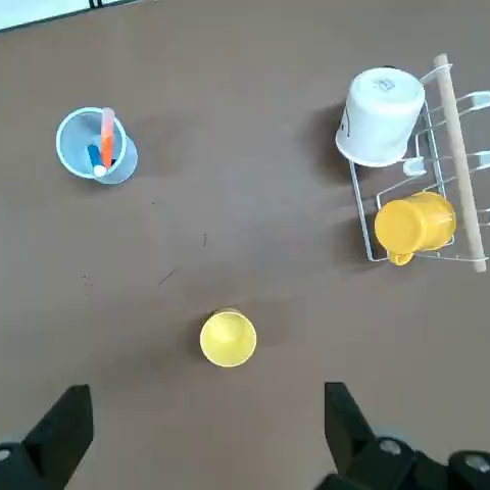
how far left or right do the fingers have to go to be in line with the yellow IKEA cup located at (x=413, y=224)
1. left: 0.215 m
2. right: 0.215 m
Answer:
2. right: 0.215 m
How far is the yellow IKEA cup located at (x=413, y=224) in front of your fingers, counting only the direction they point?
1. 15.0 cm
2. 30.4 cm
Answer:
2. 30.4 cm
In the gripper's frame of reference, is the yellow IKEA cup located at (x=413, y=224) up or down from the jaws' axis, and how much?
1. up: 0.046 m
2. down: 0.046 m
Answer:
1. up: 0.046 m
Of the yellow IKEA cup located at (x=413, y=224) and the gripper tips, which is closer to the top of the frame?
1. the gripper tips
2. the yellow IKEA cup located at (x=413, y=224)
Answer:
2. the yellow IKEA cup located at (x=413, y=224)
